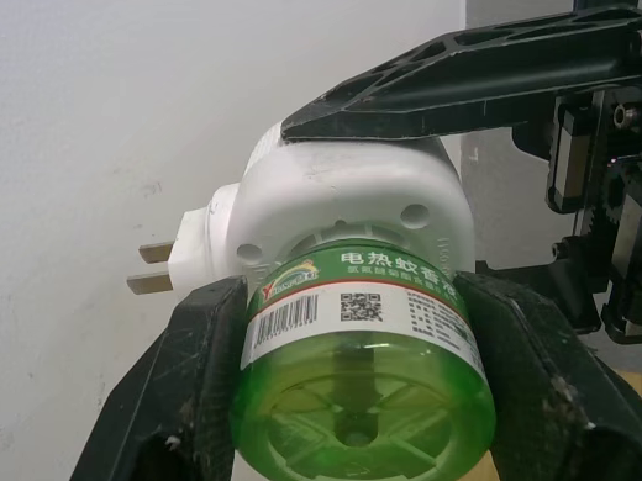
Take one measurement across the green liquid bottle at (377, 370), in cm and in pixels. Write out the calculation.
Actual size ≈ 3.7 cm
Edges: (242, 359), (486, 380)
Size in the image = sqrt((486 - 242)^2 + (380 - 359)^2) = 245 px
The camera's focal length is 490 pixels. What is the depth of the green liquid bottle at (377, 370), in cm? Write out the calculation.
Distance from the camera = focal length * actual size / size in the image = 490 * 3.7 / 245 = 7.4 cm
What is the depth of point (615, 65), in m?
0.093
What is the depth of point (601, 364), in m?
0.065
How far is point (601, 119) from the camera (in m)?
0.101
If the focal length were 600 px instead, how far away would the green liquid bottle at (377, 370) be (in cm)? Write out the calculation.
Distance from the camera = focal length * actual size / size in the image = 600 * 3.7 / 245 = 9.1 cm
